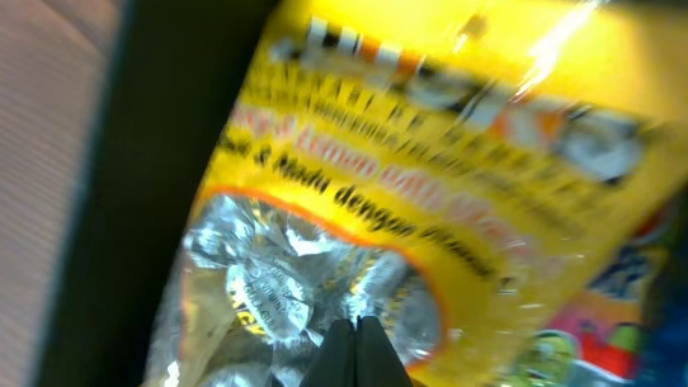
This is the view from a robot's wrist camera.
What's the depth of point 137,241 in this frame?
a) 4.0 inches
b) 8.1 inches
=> a)
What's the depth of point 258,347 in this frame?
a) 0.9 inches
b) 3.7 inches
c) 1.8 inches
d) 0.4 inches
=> b)
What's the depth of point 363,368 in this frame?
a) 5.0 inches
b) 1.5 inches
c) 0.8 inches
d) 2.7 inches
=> d)
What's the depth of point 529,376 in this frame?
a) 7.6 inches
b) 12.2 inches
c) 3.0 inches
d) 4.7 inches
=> d)
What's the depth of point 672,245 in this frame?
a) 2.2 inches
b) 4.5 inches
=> b)
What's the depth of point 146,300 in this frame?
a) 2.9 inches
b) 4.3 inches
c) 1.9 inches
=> b)
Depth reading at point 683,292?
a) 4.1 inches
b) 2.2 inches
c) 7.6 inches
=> a)
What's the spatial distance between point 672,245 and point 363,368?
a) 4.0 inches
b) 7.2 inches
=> a)
